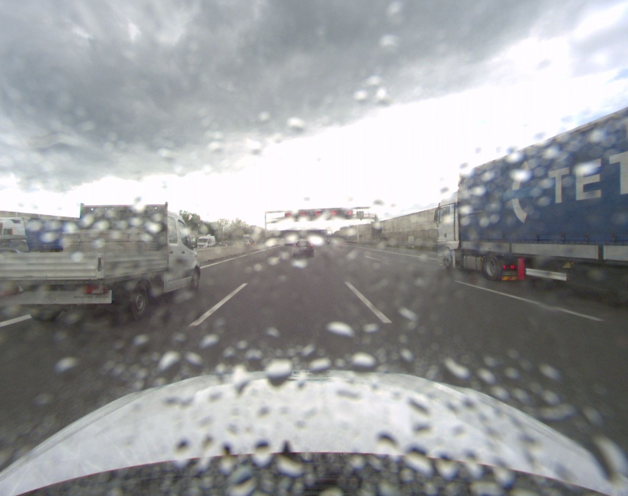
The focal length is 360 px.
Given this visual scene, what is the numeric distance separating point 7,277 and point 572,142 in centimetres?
1108

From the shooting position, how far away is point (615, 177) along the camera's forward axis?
7680 millimetres

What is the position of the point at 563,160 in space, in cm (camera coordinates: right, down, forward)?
(613, -215, 917)

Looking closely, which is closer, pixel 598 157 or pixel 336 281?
pixel 598 157

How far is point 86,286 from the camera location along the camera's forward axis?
4.94 meters

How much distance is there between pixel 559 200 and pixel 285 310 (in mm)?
7400

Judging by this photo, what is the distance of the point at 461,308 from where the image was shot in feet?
25.4

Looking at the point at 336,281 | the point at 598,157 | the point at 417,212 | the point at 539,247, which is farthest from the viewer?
the point at 417,212

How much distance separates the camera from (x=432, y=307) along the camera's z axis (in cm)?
786

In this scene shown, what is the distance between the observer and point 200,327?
622 cm

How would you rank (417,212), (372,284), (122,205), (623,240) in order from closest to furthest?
(122,205)
(623,240)
(372,284)
(417,212)

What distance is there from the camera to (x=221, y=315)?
7103mm

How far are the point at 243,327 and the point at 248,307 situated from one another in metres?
1.90

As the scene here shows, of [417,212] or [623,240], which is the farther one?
[417,212]

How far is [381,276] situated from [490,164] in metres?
5.51

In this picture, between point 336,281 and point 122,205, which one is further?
point 336,281

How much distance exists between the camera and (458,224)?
50.0ft

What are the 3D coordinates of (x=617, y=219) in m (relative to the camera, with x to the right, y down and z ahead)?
(6.17, -0.58, 7.67)

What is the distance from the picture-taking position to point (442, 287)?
36.3ft

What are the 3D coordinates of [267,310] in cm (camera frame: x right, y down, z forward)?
(-102, 131, 759)

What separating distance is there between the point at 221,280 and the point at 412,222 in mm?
55772

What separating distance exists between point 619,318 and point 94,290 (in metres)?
8.93

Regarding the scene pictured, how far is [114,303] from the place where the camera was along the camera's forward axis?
640cm
